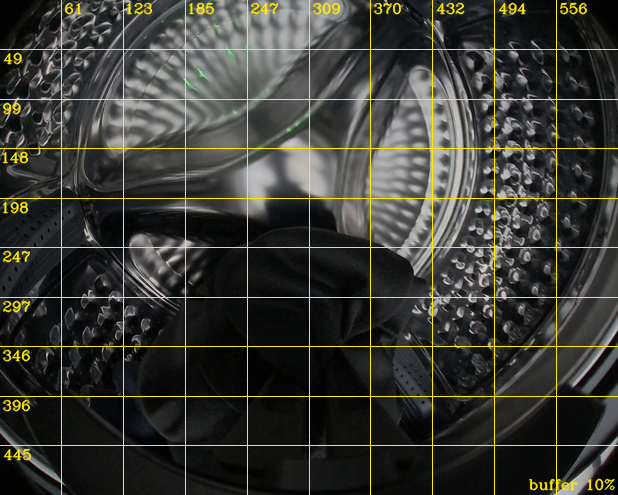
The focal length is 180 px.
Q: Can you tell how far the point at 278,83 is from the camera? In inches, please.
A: 4.2
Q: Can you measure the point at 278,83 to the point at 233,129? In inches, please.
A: 2.0
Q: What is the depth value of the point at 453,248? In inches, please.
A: 9.0
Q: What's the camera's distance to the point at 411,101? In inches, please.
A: 5.5
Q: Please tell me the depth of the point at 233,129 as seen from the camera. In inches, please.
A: 4.7
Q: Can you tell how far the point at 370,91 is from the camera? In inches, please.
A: 4.7
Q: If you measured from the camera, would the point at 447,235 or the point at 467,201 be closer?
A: point at 467,201
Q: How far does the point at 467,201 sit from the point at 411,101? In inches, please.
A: 6.2
